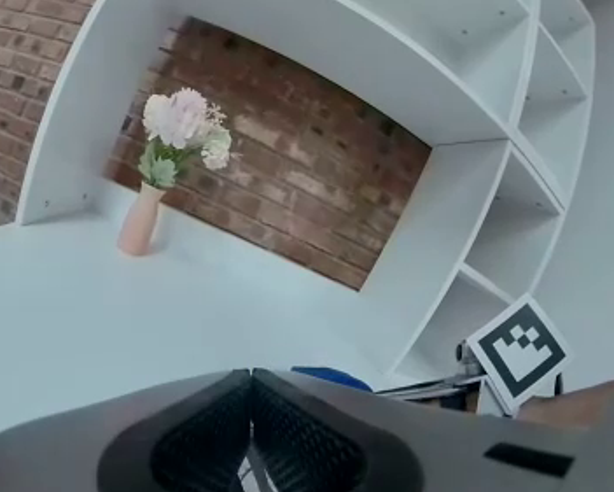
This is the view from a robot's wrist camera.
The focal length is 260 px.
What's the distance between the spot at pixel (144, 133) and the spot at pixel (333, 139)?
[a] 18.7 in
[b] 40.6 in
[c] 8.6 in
[a] 18.7 in

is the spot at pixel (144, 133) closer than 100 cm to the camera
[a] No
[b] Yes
[b] Yes

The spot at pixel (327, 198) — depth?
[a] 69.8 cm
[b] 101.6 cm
[a] 69.8 cm

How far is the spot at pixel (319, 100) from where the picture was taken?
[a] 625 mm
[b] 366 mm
[a] 625 mm

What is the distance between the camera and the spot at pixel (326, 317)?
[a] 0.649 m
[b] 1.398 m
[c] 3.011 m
[a] 0.649 m

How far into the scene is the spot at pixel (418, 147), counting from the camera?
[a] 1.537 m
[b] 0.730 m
[b] 0.730 m

